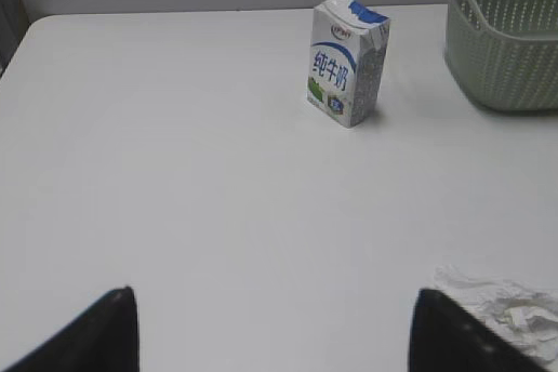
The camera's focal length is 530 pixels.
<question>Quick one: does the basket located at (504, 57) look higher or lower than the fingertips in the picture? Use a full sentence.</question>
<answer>The basket located at (504, 57) is higher in the picture.</answer>
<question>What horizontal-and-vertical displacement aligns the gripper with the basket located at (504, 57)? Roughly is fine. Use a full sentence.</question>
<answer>In the wrist camera view, aligning the jaws with the basket takes a move of 0.21m right and 0.01m up.</answer>
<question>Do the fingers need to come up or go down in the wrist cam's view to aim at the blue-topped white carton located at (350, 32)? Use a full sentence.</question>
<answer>In the camera picture, the jaws need to travel toward the blue-topped white carton by going up.</answer>
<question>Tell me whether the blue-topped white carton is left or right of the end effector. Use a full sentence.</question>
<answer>Compared with the jaws, the blue-topped white carton is off to the right.</answer>
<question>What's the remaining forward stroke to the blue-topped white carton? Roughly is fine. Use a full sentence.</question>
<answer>Along the gripper's pointing direction, the blue-topped white carton lies ahead of the fingertips by 0.37m.</answer>
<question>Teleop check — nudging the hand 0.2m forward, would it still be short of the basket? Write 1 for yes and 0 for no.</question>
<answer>1</answer>
